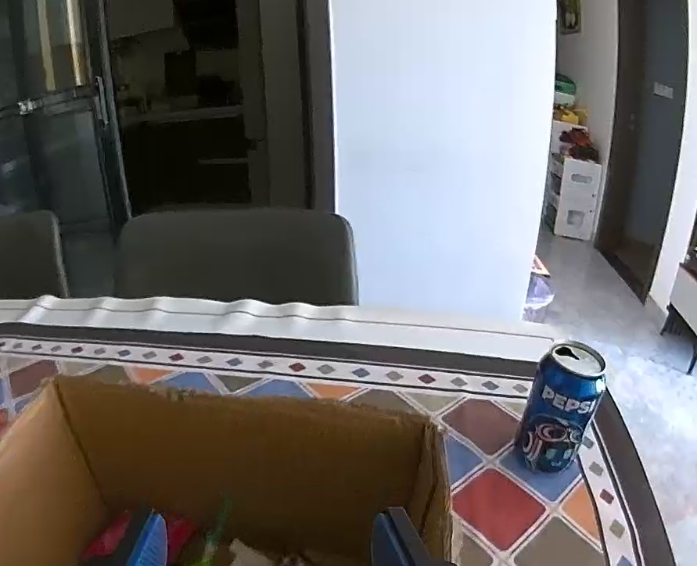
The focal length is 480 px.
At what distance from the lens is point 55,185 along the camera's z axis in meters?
1.56

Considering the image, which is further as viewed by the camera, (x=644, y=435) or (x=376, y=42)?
(x=644, y=435)

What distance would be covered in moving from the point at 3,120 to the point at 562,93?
3761 mm

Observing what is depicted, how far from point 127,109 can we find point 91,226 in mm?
2102

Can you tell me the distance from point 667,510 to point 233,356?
1475 mm

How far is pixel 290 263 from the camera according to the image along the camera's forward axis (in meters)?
0.69

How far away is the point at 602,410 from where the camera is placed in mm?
477

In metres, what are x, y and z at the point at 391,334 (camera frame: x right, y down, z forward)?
(0.055, 0.064, 0.608)

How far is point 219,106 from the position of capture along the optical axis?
3.22 metres

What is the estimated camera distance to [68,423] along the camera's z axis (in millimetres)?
266

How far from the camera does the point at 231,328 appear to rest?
607 millimetres

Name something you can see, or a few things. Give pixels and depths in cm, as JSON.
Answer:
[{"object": "open brown cardboard box", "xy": [263, 453], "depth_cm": 25.9}]

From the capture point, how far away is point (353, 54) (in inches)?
47.13

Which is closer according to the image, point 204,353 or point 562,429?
point 562,429

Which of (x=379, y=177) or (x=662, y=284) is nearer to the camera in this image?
(x=379, y=177)

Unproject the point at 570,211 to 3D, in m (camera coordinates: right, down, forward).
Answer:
(1.634, -0.589, 3.279)

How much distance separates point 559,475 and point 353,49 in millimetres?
1139

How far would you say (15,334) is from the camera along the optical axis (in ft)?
1.94
